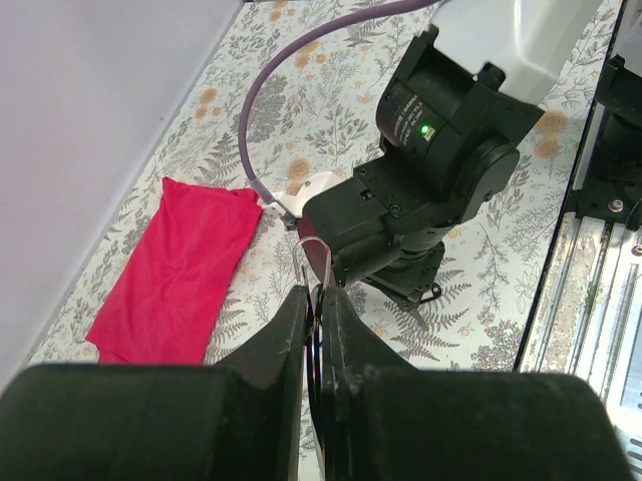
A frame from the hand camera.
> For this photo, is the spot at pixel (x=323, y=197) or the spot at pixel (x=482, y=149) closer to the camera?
The spot at pixel (x=482, y=149)
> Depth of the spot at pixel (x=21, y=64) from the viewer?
57.8 cm
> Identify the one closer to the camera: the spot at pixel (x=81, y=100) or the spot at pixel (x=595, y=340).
The spot at pixel (x=595, y=340)
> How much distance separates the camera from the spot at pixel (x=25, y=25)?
57.0 cm
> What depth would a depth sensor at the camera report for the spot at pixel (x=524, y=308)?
42.9 cm
